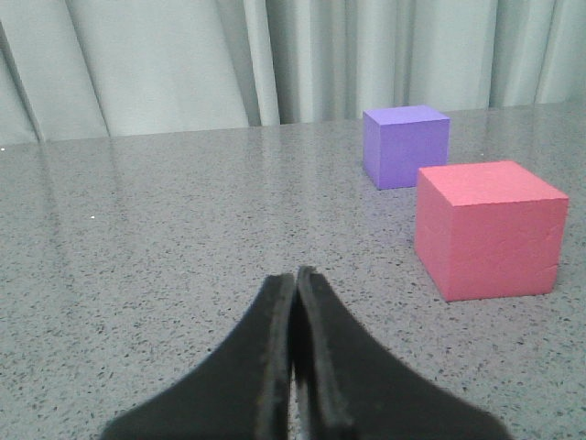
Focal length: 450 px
Question: How far into the scene is the purple cube near x=405, y=146, counting from the camera (inches)?
Answer: 15 inches

Question: Report the depth value at the point at x=407, y=190. Use inches.
Answer: 16 inches

Question: Report the depth value at the pinkish-red cube near x=487, y=230. Use inches.
Answer: 9 inches

